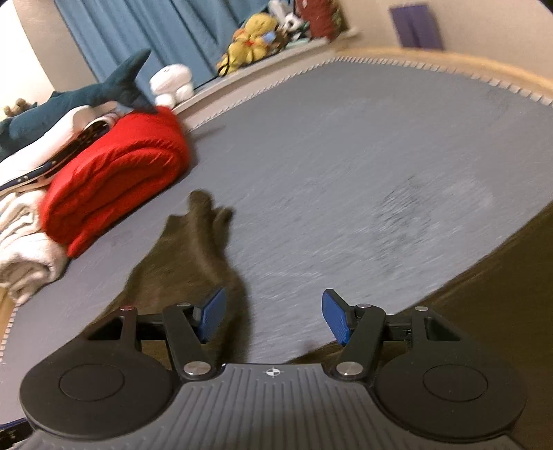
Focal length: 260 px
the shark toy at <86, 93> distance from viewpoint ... 24 in
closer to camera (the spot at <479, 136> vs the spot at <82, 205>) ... the spot at <479, 136>
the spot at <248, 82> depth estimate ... 42 in
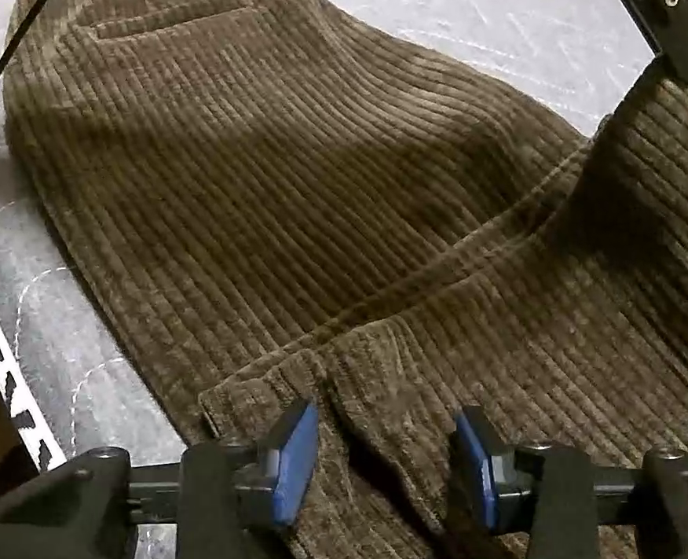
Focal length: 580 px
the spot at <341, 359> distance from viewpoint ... 7 in
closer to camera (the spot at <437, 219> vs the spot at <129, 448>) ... the spot at <129, 448>
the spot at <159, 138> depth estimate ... 10 in
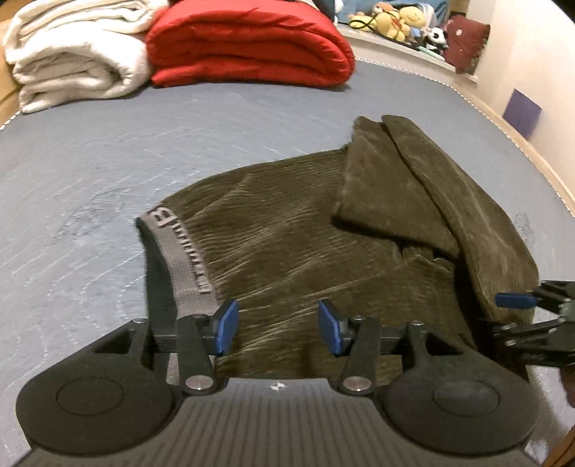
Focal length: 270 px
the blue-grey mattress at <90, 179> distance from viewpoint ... 14 in
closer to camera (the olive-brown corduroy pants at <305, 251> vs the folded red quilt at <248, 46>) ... the olive-brown corduroy pants
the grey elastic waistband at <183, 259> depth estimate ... 10 in
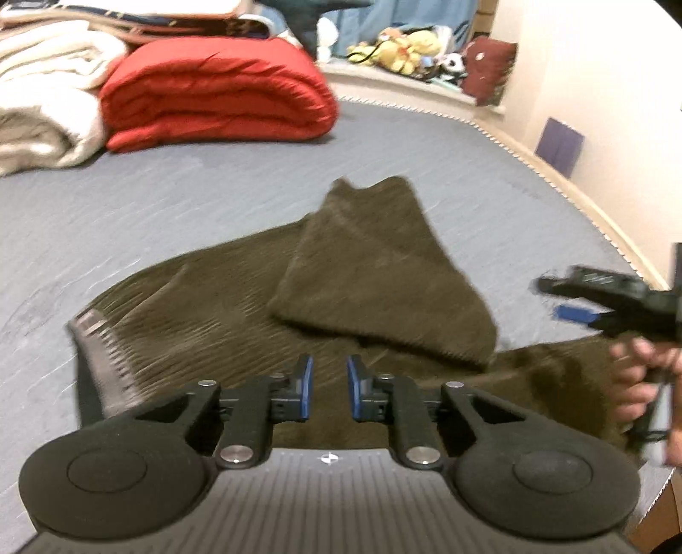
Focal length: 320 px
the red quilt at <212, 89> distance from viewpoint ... 21 in
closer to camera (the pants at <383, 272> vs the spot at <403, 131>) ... the pants at <383, 272>
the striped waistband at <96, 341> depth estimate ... 10 in
